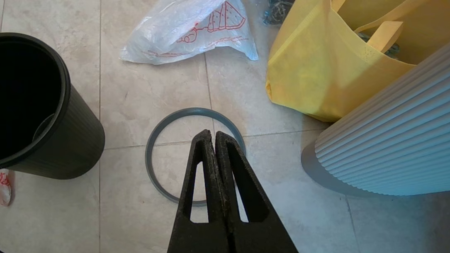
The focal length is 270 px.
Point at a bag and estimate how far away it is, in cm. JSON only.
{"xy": [163, 42], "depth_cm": 68.0}
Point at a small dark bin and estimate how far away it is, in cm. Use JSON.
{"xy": [14, 121], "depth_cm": 63.5}
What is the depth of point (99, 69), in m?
0.750
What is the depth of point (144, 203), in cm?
65.3
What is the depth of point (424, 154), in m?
0.354
